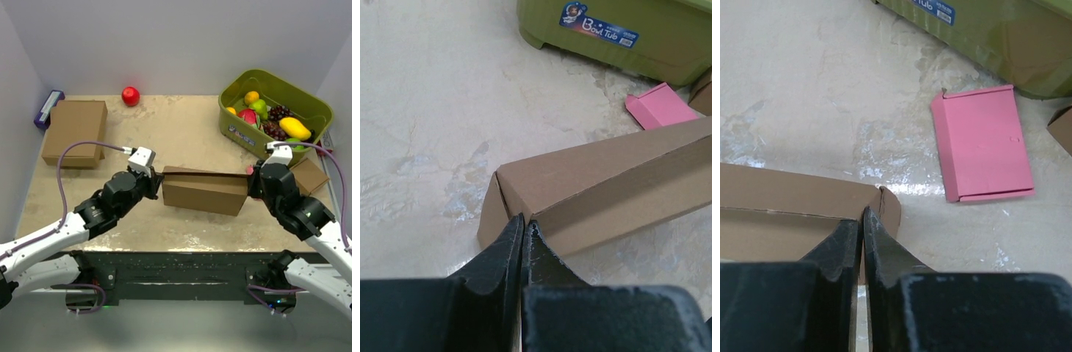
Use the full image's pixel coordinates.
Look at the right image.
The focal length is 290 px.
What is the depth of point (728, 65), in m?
0.44
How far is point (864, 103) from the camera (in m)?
0.39
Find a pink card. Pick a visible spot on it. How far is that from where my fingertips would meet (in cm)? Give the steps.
Where the fingertips would meet: at (860, 215), depth ≈ 14.9 cm
Pink card: at (983, 143), depth ≈ 32.6 cm
Forward = object depth - fingertip depth = 32.6 - 14.9 = 17.7 cm
Right of the fingertips ≈ 13.7 cm
Down from the fingertips ≈ -6.0 cm
Total distance = √(forward² + right² + down²) = √(17.7² + 13.7² + (-6.0)²) = 23.2 cm
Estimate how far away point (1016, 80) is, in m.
0.32
